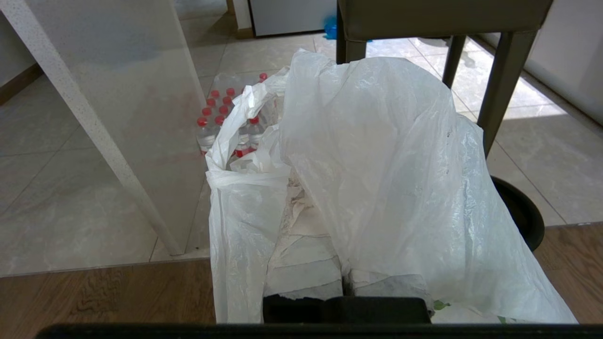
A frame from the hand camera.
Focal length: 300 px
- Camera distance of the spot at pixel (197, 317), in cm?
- 75.8 cm
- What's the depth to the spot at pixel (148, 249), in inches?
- 36.1 in
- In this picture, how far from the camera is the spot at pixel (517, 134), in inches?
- 47.0 in
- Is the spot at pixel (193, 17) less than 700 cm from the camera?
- yes
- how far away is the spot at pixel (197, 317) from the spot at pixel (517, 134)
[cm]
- 130.0 cm
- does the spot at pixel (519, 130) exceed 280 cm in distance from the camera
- no
